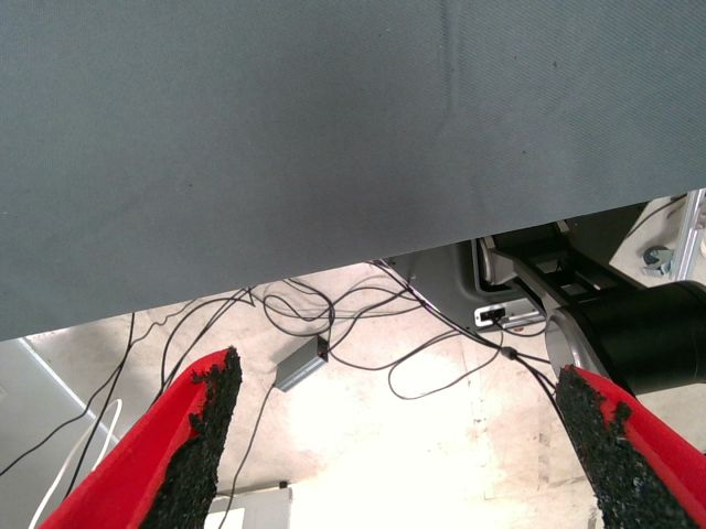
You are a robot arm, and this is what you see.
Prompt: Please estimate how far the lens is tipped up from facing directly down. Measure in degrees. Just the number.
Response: 34

